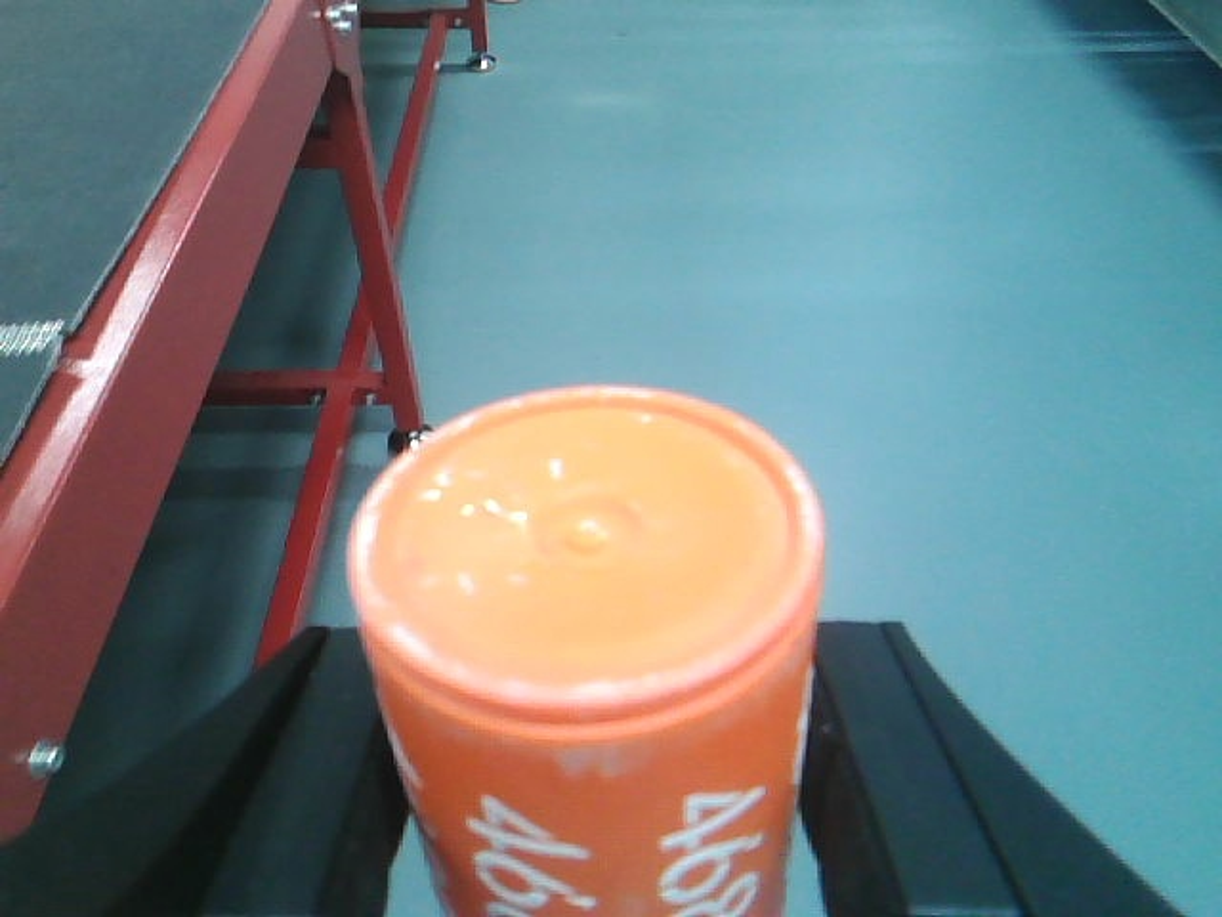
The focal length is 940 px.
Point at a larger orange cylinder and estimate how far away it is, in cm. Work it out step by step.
Location: (589, 612)
Opposite edges: (365, 651), (814, 651)
Size in the image = 814 - 365 = 449 px
Actual size: about 4.7 cm
Distance from the camera = focal length * actual size / size in the image = 940 * 4.7 / 449 = 9.8 cm
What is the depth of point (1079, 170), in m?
2.108
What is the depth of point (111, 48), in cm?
85.8
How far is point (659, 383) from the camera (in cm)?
164.3
